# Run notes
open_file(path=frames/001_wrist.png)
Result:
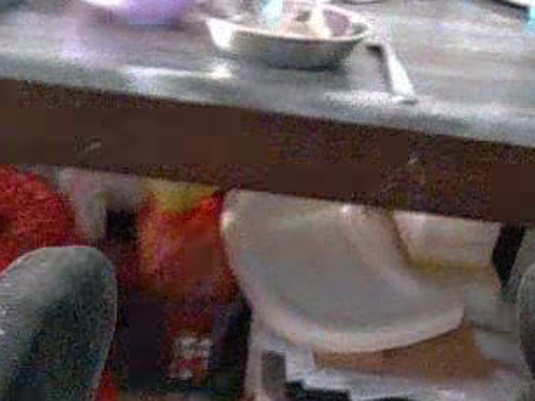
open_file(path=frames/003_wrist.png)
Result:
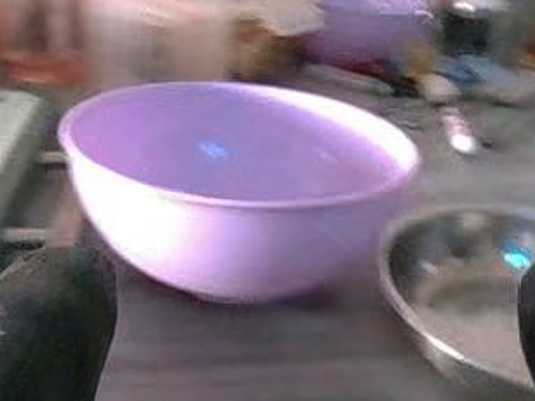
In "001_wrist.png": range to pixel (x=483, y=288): 108.6 centimeters
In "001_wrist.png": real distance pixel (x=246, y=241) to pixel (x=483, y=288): 37.4 centimeters
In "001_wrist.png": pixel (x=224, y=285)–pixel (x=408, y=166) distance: 63.9 centimeters
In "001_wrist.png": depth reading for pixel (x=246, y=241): 107.2 centimeters
